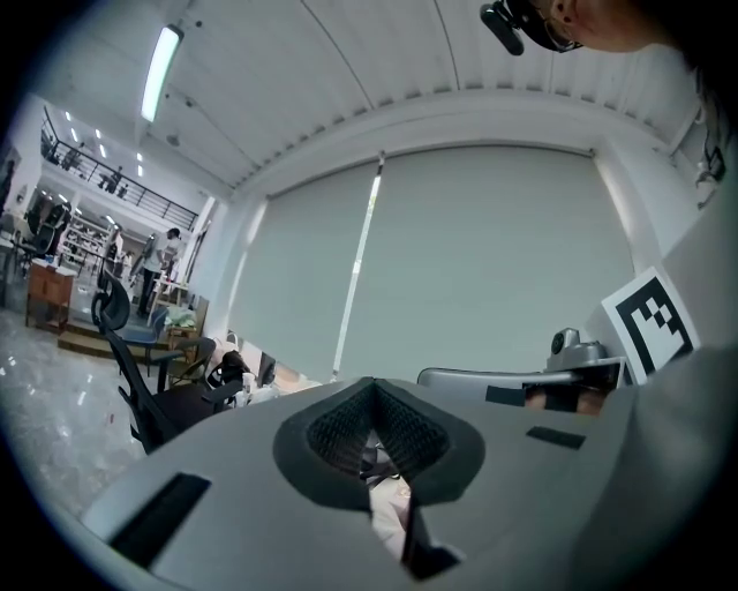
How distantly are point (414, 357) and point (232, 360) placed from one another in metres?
1.416

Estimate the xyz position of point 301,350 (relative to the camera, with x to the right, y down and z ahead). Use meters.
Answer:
(-0.479, 0.405, 1.133)

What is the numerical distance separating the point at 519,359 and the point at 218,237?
11.635 ft

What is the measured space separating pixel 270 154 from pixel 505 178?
7.804 feet

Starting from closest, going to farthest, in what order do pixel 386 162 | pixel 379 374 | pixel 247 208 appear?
pixel 379 374
pixel 386 162
pixel 247 208

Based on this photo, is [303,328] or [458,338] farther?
[303,328]

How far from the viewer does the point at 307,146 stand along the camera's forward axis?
135.8 cm

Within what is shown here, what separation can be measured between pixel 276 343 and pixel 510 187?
1.939 m

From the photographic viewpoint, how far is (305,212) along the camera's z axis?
4.970 feet

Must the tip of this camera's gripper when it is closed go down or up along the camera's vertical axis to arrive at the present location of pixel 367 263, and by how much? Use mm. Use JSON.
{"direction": "up", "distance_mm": 231}

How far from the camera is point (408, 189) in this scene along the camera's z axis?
1.073 meters

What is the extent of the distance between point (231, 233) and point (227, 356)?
1628 millimetres

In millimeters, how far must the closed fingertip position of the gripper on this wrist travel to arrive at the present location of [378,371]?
851

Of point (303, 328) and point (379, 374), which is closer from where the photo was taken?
point (379, 374)

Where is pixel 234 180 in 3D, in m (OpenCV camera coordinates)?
(-2.080, -1.711, 1.999)

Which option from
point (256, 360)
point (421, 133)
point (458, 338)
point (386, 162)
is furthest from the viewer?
point (256, 360)

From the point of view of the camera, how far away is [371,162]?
1.310 metres

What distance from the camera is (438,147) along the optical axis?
105.1 cm

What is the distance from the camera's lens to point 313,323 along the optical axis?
1143 millimetres

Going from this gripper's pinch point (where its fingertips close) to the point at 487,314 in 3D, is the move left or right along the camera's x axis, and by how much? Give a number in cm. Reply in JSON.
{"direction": "right", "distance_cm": 53.6}

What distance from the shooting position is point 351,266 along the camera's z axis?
1123 mm

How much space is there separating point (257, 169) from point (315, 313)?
2.250m

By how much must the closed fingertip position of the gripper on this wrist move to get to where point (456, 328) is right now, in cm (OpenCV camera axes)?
(39.8, 11.9, 66.1)

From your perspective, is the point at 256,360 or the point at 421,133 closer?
the point at 421,133

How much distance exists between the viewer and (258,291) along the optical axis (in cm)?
153.2

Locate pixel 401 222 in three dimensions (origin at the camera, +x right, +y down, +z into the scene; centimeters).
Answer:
(19.6, -43.8, 103.8)

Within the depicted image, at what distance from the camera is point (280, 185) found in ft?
5.942
